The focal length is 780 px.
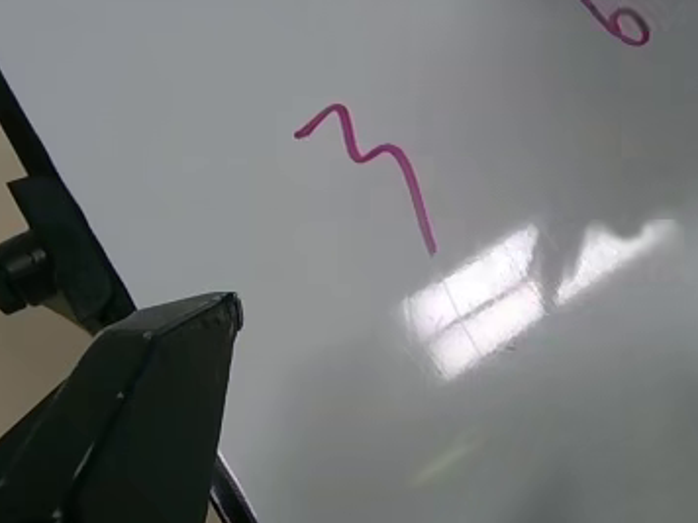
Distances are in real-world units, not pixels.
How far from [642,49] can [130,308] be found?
0.132 m

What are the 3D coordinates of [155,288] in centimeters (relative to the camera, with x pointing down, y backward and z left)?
(0.5, -15.3, 3.6)

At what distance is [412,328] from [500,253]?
0.026 m

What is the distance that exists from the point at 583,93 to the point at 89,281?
115 millimetres

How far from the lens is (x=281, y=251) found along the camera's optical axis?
0.523 feet

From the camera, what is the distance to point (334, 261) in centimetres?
16.0

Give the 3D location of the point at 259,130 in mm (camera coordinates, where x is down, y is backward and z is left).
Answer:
(-28, -168, 19)

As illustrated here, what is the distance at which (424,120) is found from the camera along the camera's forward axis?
172 millimetres

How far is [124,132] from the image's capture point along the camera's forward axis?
16.5 centimetres

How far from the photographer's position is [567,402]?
0.493 ft

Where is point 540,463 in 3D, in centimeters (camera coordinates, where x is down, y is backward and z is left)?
(3.9, -14.6, -3.7)

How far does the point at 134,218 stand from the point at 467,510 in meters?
0.086

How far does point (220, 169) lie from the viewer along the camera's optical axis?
6.46 inches

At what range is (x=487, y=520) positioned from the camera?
141 millimetres

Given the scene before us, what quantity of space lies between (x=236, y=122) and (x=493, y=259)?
6.2cm

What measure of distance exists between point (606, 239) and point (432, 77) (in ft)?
0.177

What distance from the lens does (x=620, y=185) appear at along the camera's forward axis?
170 millimetres

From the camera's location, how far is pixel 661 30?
0.186m
